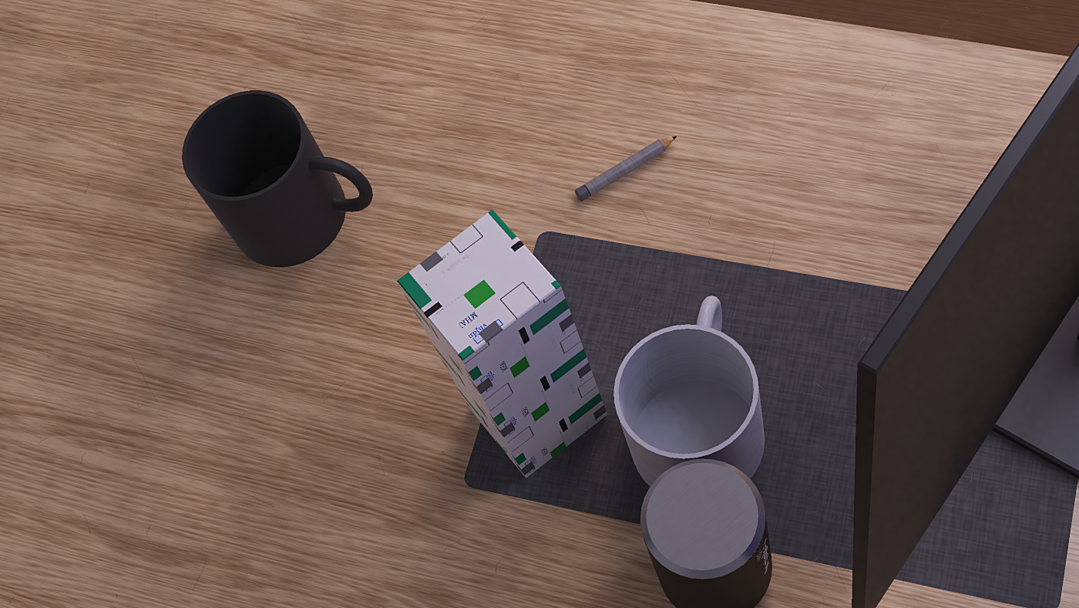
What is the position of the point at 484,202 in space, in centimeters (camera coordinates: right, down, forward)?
(-4.1, -7.6, 116.5)

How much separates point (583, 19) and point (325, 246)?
0.890 feet

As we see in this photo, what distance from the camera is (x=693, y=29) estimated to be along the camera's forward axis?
120.0cm

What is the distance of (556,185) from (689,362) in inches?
7.72

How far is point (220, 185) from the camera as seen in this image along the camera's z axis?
1168mm

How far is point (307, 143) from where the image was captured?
109.9 centimetres

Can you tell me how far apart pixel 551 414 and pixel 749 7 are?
4.262 feet

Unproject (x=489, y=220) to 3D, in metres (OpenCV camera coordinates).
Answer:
(-0.030, -0.050, 0.921)

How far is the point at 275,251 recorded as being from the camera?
3.765 ft

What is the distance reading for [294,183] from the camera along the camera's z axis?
3.587 feet

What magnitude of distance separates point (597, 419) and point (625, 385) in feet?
0.233

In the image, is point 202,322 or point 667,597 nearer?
point 667,597

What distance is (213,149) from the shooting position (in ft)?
3.757

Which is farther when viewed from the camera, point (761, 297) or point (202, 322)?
point (202, 322)

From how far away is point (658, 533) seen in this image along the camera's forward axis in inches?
36.04

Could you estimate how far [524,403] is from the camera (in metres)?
0.975
